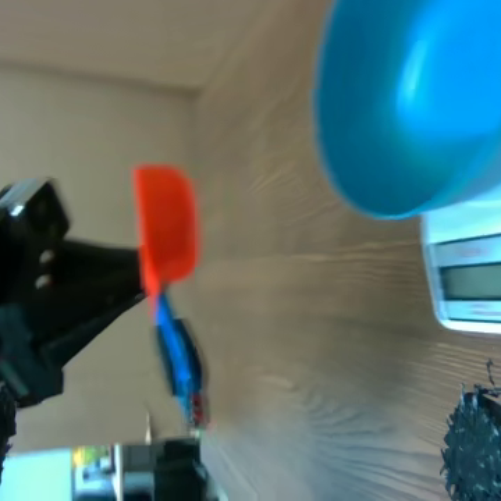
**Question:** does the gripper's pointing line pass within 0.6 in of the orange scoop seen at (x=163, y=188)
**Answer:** no

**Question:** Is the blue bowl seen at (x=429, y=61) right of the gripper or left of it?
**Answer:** The answer is right.

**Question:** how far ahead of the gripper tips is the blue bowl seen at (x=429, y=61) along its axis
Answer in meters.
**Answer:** I'd say 0.255 m.

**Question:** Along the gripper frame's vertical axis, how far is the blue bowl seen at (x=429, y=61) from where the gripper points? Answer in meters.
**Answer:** For the arm to point straight at the blue bowl seen at (x=429, y=61), its up/down shift in the end effector's frame is 0.060 m up.

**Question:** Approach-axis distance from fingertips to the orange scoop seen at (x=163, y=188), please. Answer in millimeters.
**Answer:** The orange scoop seen at (x=163, y=188) is 136 mm ahead.

